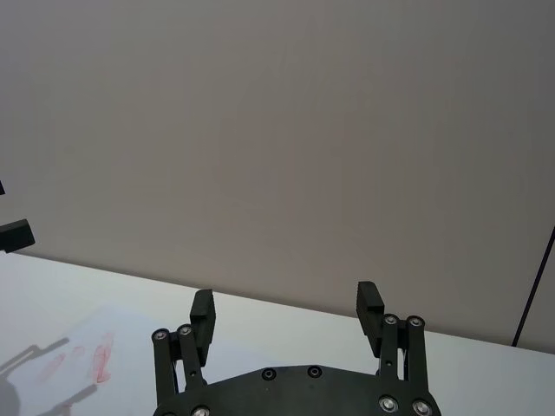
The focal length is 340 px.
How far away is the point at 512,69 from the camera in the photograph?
0.309m

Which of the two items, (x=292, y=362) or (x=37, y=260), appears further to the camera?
(x=37, y=260)

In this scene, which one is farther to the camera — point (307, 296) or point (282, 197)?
point (307, 296)

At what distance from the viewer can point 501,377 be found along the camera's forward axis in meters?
0.341

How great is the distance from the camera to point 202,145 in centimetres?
40.3

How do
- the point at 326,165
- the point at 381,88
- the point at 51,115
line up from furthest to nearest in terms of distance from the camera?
the point at 51,115 > the point at 326,165 > the point at 381,88

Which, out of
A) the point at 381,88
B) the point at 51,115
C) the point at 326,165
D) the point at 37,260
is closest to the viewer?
the point at 381,88

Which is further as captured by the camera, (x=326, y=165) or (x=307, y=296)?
(x=307, y=296)

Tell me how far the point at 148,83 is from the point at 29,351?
0.326 meters

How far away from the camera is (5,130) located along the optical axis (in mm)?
464

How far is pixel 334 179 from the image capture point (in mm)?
386

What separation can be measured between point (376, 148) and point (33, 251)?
55.2 cm

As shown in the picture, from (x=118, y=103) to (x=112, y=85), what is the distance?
0.021 metres

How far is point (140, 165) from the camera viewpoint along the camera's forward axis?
17.11 inches

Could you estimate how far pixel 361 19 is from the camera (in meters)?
0.320

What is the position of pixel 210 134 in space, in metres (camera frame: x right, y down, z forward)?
(-0.080, -0.085, 0.396)

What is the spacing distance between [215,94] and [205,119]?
31mm

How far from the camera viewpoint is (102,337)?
1.276 feet

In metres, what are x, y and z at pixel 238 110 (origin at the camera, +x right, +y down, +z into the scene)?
(-0.045, -0.108, 0.377)

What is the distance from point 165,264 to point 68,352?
0.523 feet

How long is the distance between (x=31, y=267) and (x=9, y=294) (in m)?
0.063

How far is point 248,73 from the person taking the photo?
1.178ft

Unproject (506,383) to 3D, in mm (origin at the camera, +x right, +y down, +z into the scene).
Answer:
(226, 174, 335)
